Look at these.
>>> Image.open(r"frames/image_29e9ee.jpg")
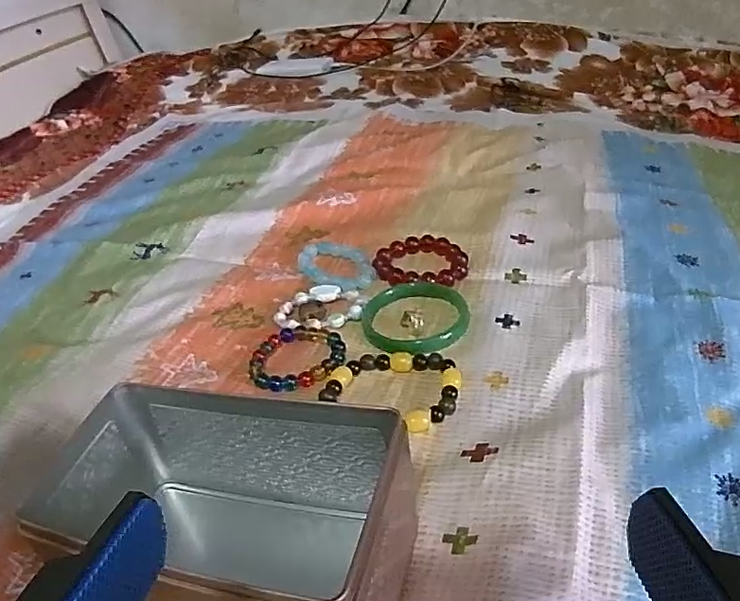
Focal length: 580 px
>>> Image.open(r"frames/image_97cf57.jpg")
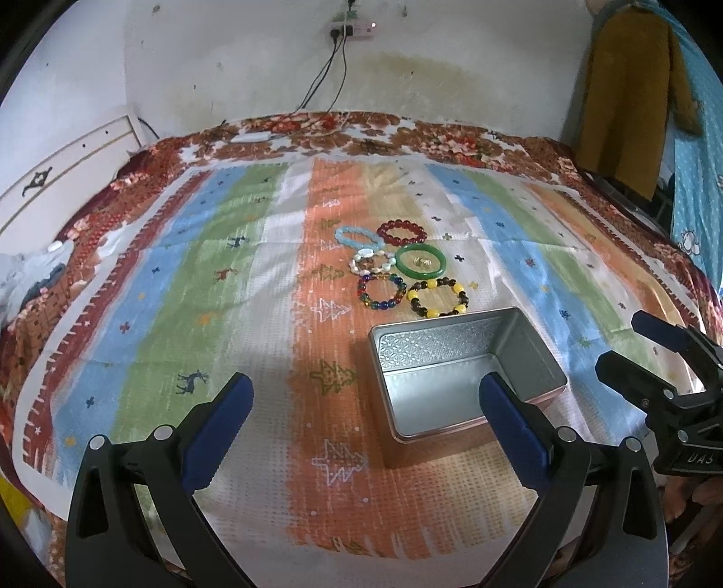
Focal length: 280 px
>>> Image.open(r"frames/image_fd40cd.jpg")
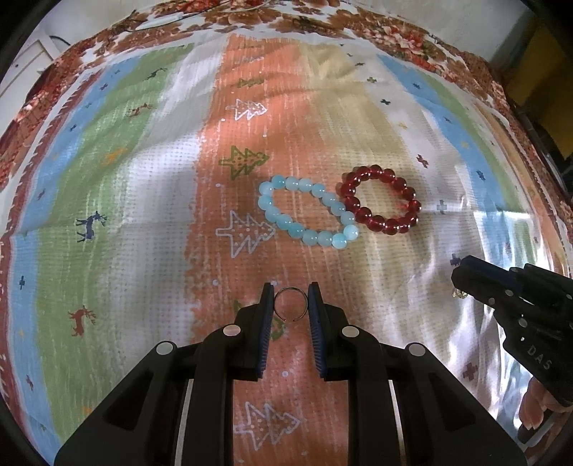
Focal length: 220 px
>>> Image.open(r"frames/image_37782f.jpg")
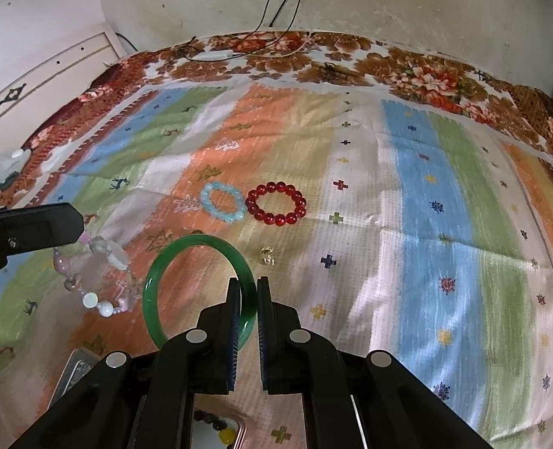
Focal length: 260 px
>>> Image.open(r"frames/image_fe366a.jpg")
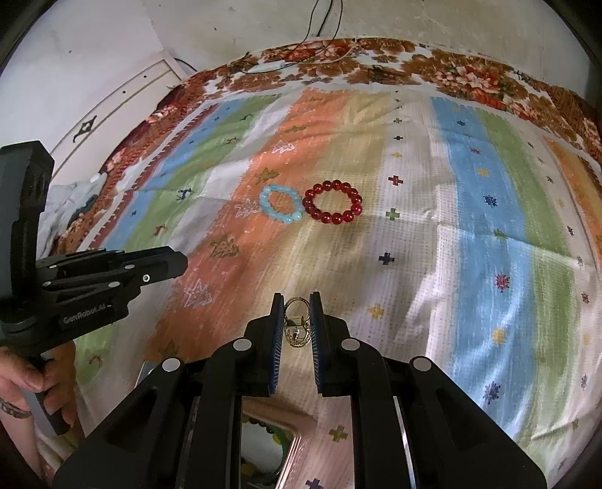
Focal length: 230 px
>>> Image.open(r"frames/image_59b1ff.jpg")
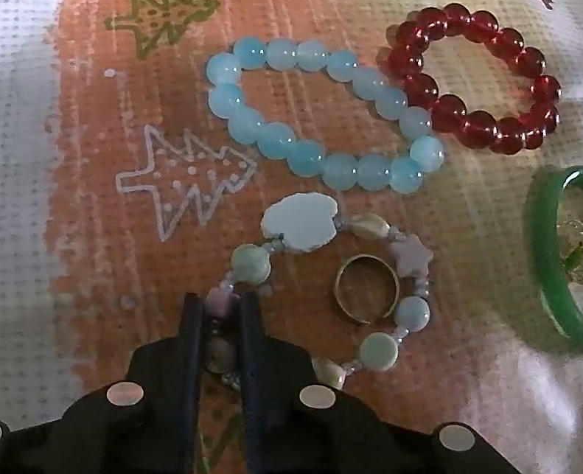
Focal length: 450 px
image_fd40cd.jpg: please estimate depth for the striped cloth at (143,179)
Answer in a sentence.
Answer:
The camera is separated from the striped cloth at (143,179) by 15.3 cm.
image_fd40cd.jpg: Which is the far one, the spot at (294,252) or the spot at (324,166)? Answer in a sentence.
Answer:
Out of the spot at (294,252) and the spot at (324,166), the one further from the camera is the spot at (324,166).
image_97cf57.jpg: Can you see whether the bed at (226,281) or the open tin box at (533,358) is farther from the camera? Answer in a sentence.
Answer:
Depth comparison of the bed at (226,281) and the open tin box at (533,358): the farther is the bed.
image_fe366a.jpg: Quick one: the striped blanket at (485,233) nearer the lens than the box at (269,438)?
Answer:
no
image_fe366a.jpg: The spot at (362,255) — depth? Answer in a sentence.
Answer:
From the look of it, the spot at (362,255) is 23.1 cm from the camera.
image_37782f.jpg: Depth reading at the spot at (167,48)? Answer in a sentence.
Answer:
The spot at (167,48) appears at a camera distance of 83.4 cm.
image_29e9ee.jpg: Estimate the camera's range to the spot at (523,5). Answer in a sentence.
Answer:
From the look of it, the spot at (523,5) is 99.4 cm from the camera.
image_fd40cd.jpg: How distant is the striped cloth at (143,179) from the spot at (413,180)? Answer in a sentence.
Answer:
The actual distance between the spot at (413,180) and the striped cloth at (143,179) is close to 25.2 cm.
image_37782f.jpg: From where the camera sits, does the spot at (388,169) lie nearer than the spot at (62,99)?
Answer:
yes
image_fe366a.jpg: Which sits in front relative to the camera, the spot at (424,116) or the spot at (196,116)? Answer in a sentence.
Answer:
Measured from the camera, the closer of the spot at (424,116) and the spot at (196,116) is the spot at (424,116).
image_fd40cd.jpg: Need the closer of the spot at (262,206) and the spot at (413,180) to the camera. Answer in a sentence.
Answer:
Between the spot at (413,180) and the spot at (262,206), the nearer to the camera turns out to be the spot at (262,206).
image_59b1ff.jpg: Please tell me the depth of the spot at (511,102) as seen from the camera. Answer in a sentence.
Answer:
The spot at (511,102) has a depth from the camera of 15.9 cm.
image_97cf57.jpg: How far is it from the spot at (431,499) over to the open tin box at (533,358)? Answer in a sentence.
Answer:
The direct distance between the spot at (431,499) and the open tin box at (533,358) works out to 14.1 cm.
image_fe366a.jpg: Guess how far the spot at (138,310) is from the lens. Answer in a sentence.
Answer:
The spot at (138,310) appears at a camera distance of 24.5 cm.
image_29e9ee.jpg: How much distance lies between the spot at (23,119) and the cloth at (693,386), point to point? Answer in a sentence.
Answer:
In the real scene, the spot at (23,119) and the cloth at (693,386) are separated by 124.8 cm, point to point.
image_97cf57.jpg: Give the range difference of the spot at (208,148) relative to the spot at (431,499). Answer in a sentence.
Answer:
The additional distance from the camera to the spot at (208,148), beyond the spot at (431,499), is 58.0 cm.
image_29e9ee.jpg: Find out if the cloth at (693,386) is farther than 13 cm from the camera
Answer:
yes
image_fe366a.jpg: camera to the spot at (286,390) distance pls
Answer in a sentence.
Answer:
The distance from the camera to the spot at (286,390) is 17.5 cm.
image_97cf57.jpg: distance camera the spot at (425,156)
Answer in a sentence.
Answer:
The camera depth at the spot at (425,156) is 76.3 cm.
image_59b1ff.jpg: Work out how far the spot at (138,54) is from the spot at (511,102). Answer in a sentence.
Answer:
The spot at (138,54) and the spot at (511,102) are 14.2 cm apart.
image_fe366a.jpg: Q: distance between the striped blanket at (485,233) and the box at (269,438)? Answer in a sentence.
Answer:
Taking depth into account, the striped blanket at (485,233) and the box at (269,438) are 30.8 cm apart.
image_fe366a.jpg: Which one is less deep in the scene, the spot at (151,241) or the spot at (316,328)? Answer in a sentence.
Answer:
When the spot at (151,241) and the spot at (316,328) are compared by distance to the camera, the closer is the spot at (316,328).
